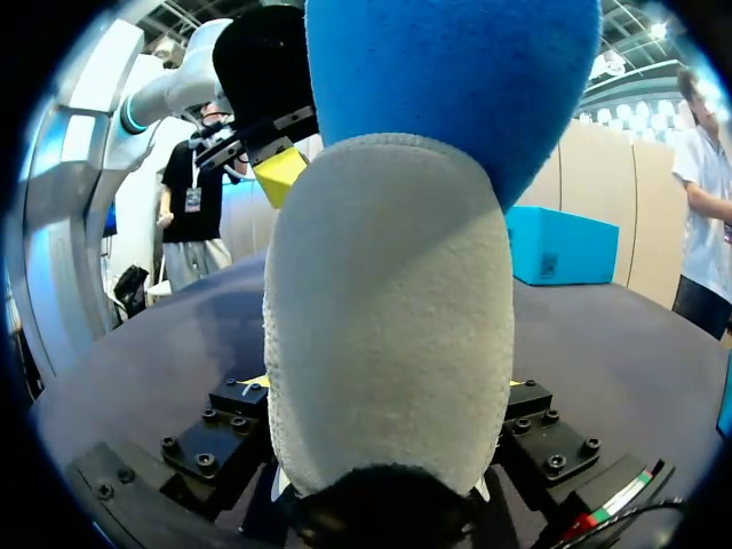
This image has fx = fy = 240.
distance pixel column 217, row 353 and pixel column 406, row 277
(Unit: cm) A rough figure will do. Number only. 21
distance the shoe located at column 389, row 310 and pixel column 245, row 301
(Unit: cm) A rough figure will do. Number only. 32
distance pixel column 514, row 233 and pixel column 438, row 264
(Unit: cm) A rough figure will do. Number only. 46
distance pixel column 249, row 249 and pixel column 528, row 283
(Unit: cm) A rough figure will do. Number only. 208
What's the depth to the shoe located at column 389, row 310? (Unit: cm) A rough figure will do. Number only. 5
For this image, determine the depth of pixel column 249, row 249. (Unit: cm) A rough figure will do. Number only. 187
